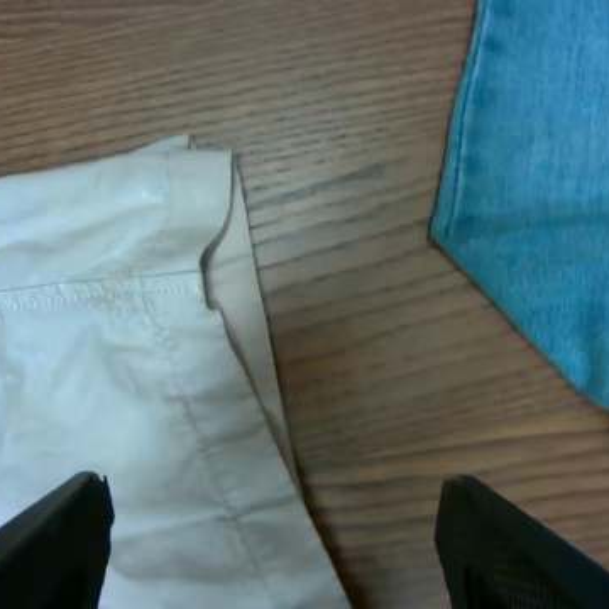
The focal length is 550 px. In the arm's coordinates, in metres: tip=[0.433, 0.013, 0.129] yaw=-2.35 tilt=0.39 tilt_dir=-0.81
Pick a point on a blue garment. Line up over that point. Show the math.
Blue garment: at (599, 222)
Spot straight below the gripper: (270, 372)
Offset right in the image ~ 0.130 m
Offset up in the image ~ 0.062 m
Image right, in the arm's axes = (cos(yaw), sin(yaw)) = (cos(-2.35), sin(-2.35)) = (-0.703, -0.711)
Image up, in the arm's axes = (-sin(yaw), cos(yaw)) = (0.711, -0.703)
Move = offset right * image right + offset up * image up = 0.130 * (-0.703, -0.711) + 0.062 * (0.711, -0.703) = (-0.047, -0.136) m
Goal = tip + move = (0.433, 0.013) + (-0.047, -0.136) = (0.386, -0.123) m
Distance to move = sqrt((-0.047)**2 + (-0.136)**2) = 0.144 m
Lined up to begin with (within 0.02 m)? 0.144 >= 0.02, so no
